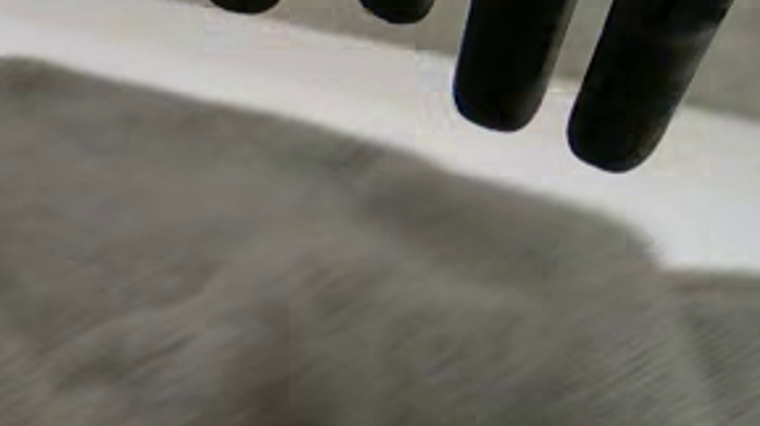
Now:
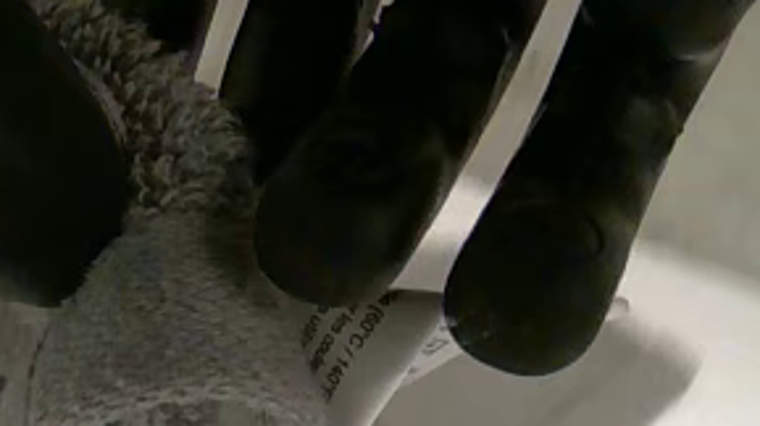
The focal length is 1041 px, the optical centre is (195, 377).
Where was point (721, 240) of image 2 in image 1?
out of view
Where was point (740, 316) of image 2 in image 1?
out of view
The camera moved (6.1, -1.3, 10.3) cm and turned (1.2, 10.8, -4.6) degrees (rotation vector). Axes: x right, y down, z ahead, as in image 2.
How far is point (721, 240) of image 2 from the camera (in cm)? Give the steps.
Same point in image 1: out of view, so can't triangulate
Depth by eye: about 58.2 cm
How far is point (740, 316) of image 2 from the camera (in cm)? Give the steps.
Same point in image 1: out of view, so can't triangulate
Depth by eye: about 51.5 cm
